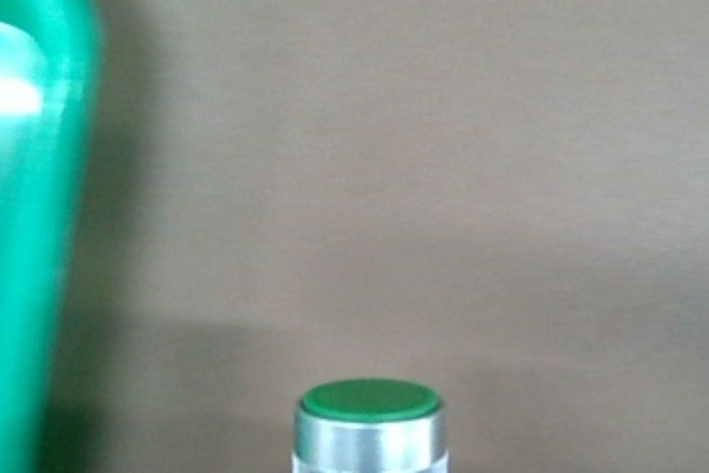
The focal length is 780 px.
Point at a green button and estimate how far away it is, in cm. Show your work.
Pixel: (359, 401)
Opposite edges: (301, 400), (439, 400)
Apparent size = 439 - 301 = 138 px
True size ≈ 2.4 cm
Distance = focal length · true size / apparent size = 780 · 2.4 / 138 = 13.6 cm
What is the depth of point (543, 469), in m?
0.222
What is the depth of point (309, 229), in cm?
20.6
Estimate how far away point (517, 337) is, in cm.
21.5
